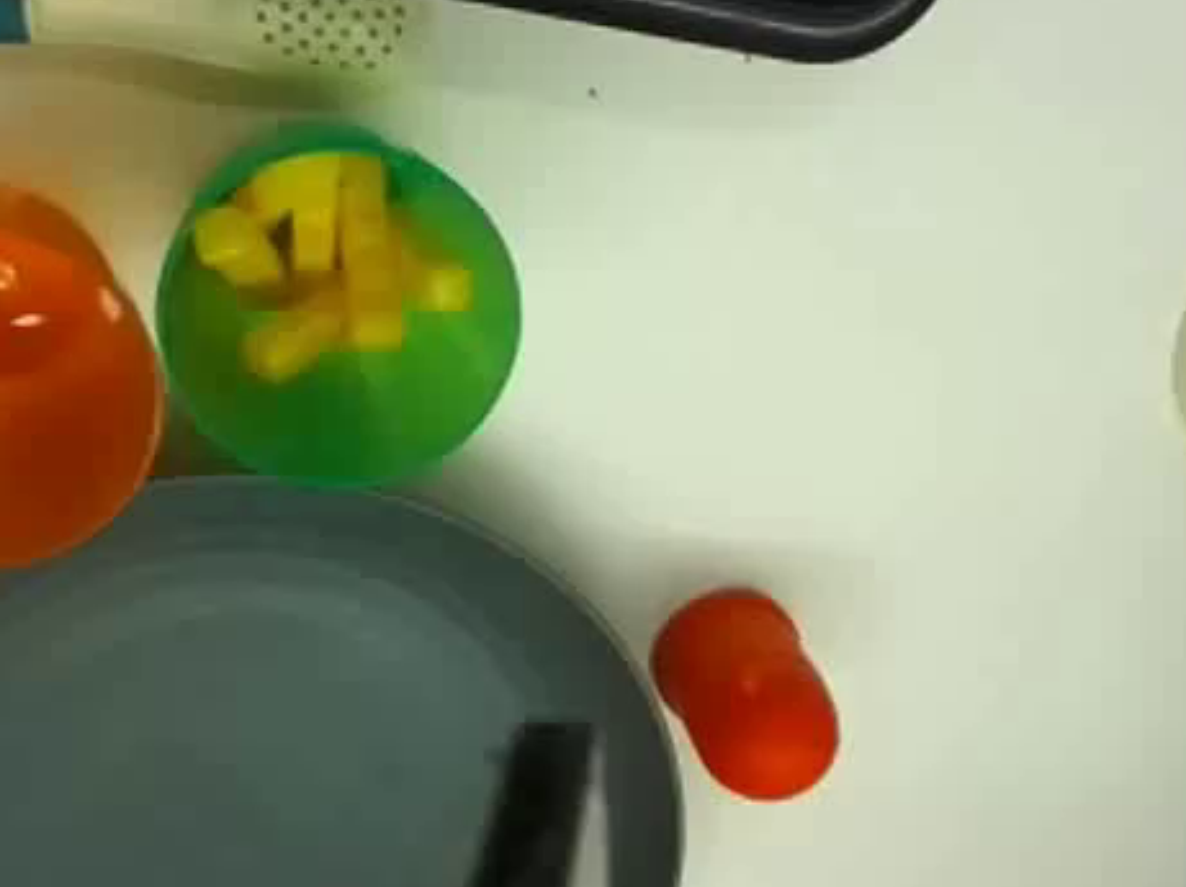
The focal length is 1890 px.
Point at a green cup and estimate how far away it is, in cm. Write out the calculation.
Location: (358, 425)
Opposite edges: (261, 473), (413, 156)
Size in the image = √((413 − 261)² + (473 − 156)²) = 352 px
Physical size ≈ 8.1 cm
Distance = focal length × physical size / size in the image = 1890 × 8.1 / 352 = 43.5 cm
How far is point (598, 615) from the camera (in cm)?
54.1
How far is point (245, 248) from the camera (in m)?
0.416
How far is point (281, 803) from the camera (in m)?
0.531
